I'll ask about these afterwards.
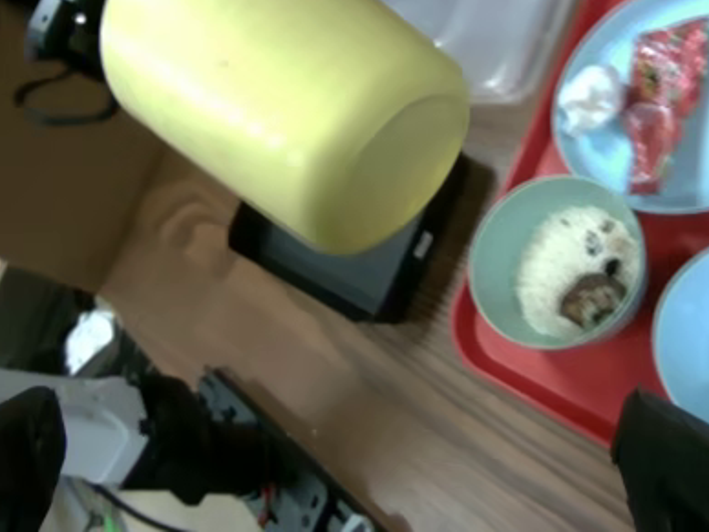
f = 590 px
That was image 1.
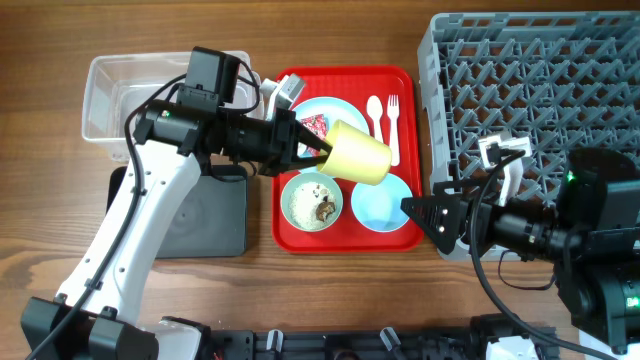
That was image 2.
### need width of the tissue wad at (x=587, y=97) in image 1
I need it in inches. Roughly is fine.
2 in

